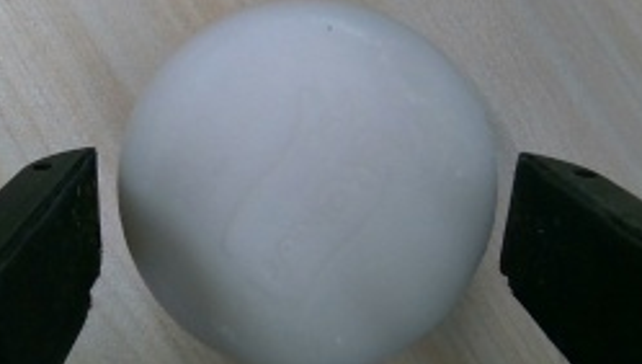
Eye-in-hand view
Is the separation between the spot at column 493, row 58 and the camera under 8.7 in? yes
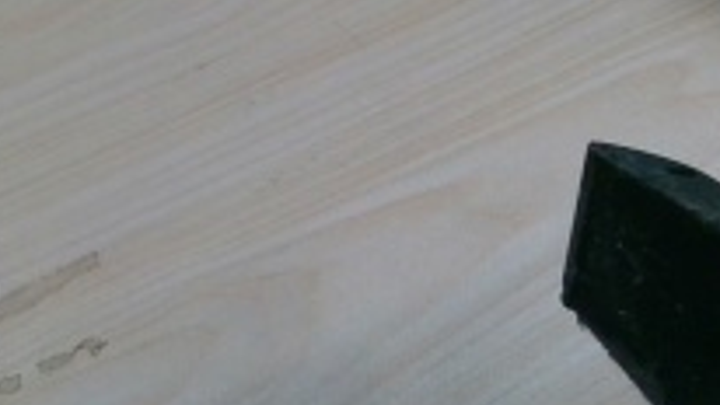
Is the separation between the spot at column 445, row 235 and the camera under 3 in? no
